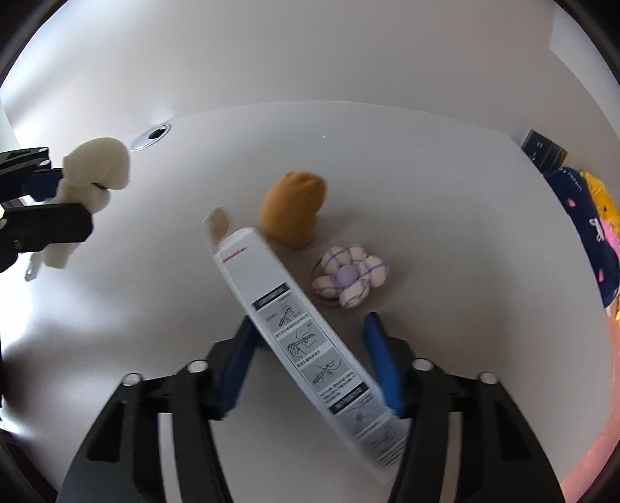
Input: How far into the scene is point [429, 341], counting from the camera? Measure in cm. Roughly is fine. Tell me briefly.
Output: In camera coordinates, point [429, 341] has a depth of 12 cm.
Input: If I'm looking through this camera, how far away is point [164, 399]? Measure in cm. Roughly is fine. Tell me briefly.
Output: Along the camera's viewing axis, point [164, 399] is 6 cm out.
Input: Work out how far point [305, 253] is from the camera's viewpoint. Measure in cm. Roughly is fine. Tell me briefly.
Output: Relative to the camera, point [305, 253] sits at a depth of 15 cm.
